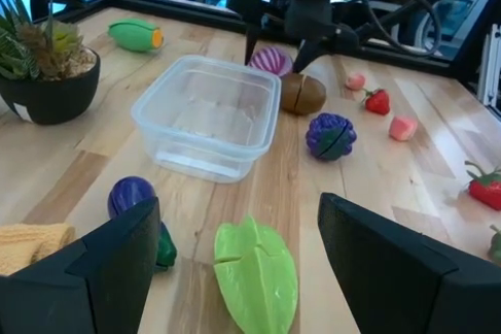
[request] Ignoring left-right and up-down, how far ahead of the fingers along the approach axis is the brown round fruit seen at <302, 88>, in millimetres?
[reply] About 315 mm along the axis.
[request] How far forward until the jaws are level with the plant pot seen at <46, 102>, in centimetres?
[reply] I'd say 20.9 cm.
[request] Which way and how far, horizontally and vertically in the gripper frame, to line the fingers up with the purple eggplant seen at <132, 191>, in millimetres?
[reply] Shift 64 mm to the left and 52 mm down.
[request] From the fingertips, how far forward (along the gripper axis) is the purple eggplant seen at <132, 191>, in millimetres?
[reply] About 118 mm along the axis.
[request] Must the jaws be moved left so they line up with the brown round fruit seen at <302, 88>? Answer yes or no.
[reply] no
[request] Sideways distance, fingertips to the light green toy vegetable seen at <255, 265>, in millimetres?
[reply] I'd say 17 mm to the right.
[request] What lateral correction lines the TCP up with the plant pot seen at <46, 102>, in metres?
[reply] About 0.160 m to the left, I think.
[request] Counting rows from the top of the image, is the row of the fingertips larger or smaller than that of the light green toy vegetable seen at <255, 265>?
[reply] The row number is smaller for the fingertips.
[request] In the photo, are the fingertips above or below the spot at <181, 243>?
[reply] The fingertips appear above the spot at <181, 243> in the photo.
